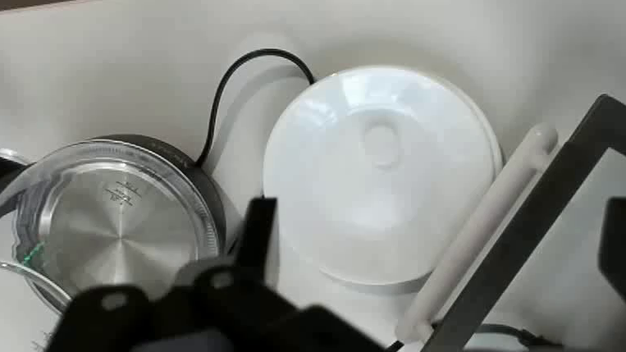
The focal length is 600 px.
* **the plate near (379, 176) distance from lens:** 0.460 meters
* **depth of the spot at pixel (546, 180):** 0.393 meters
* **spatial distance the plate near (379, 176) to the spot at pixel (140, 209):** 0.176 meters
